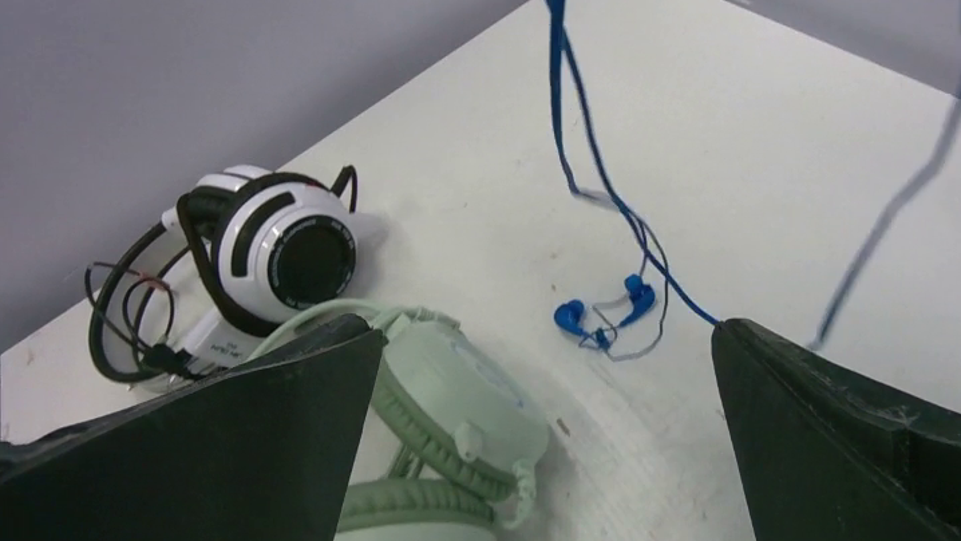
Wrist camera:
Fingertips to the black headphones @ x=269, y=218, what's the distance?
28.5 cm
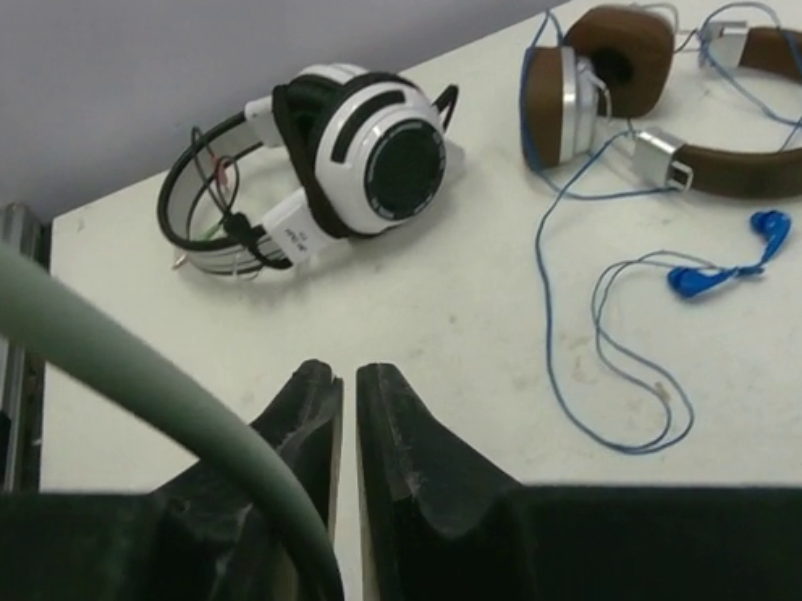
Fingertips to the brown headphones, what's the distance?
41.1 cm
